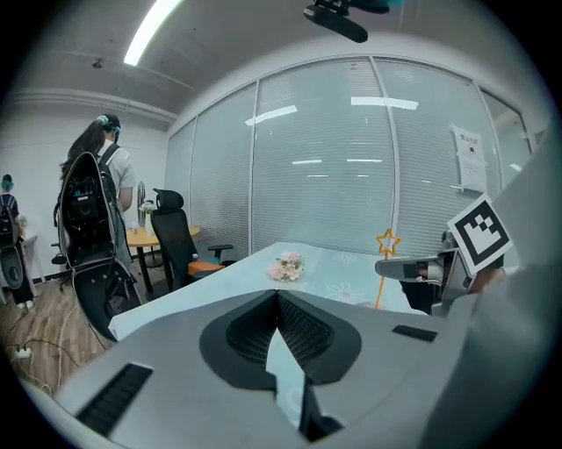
Which one is less deep in the scene, the office chair located at (x=171, y=238) or the point at (x=166, y=180)? Reply in plain English.
Answer:
The office chair located at (x=171, y=238) is nearer the lens.
Can you tell me whether the point at (x=314, y=276) or the point at (x=157, y=251) is closer to the camera? Reply in plain English.
Answer:
the point at (x=314, y=276)
Which one's further back, the point at (x=165, y=192) or the point at (x=251, y=193)? Reply in plain English.
Answer:
It's the point at (x=251, y=193).
How far back from the lens is the point at (x=321, y=213)? Reply in plain English.
Answer:
Its depth is about 92.7 centimetres.
What's the camera depth reading for the point at (x=290, y=227)? Reply in plain English.
Answer:
Roughly 104.5 centimetres.
What's the distance between the point at (x=157, y=251) and the office chair located at (x=171, y=238)? Reply in plain English.
Answer:
Roughly 182.6 centimetres.
